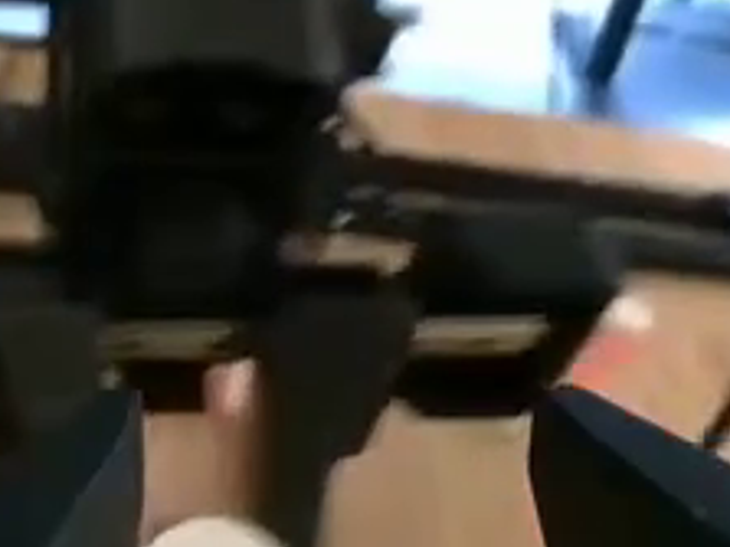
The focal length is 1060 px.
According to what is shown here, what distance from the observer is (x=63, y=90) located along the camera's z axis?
0.20 meters

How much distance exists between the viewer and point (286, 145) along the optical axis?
0.703 ft

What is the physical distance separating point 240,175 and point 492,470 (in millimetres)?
351

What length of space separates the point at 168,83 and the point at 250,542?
0.08 m

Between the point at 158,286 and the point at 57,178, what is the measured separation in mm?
31

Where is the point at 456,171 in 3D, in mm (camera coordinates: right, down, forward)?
(59, -68, 715)

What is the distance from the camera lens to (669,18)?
3307 millimetres

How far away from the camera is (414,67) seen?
270.9 cm

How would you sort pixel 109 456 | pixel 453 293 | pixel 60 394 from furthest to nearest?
pixel 453 293
pixel 60 394
pixel 109 456

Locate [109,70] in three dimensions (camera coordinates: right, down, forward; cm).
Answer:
(-4.6, -3.7, 18.7)

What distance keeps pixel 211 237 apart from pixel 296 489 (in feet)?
0.17

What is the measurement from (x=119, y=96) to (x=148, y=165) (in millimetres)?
21

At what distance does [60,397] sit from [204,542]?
0.147 feet

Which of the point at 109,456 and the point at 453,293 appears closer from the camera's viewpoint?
the point at 109,456

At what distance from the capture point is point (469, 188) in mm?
706

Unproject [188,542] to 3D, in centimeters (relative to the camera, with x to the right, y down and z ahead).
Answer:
(-2.9, 4.3, 17.1)

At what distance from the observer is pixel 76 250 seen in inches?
8.17

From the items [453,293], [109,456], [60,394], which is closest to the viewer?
[109,456]

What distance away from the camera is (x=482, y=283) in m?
0.23

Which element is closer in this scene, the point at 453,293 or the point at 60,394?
the point at 60,394

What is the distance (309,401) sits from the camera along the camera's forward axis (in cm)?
20.9

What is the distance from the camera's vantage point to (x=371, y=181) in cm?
68.3
